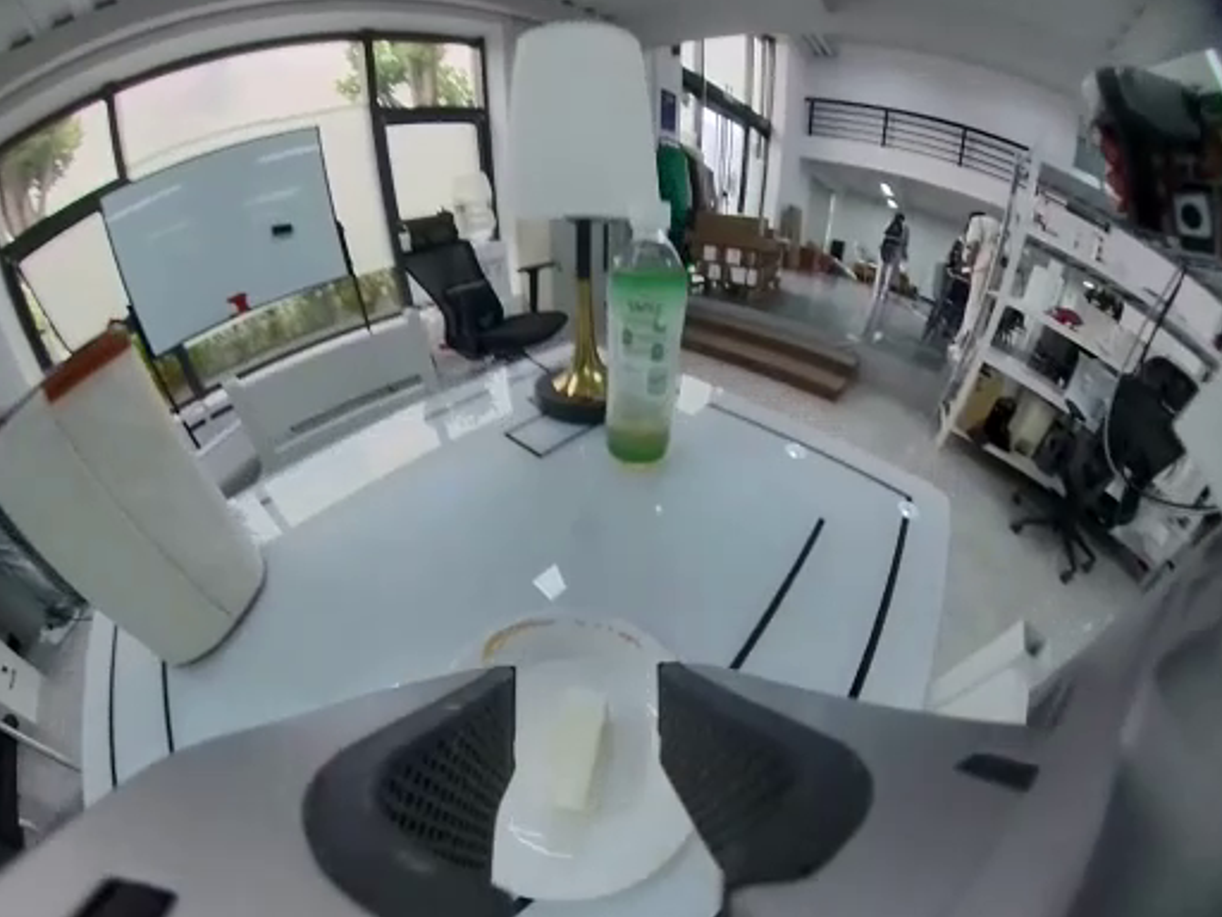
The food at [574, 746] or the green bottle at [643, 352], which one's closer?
the food
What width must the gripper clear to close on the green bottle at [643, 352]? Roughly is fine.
6 cm
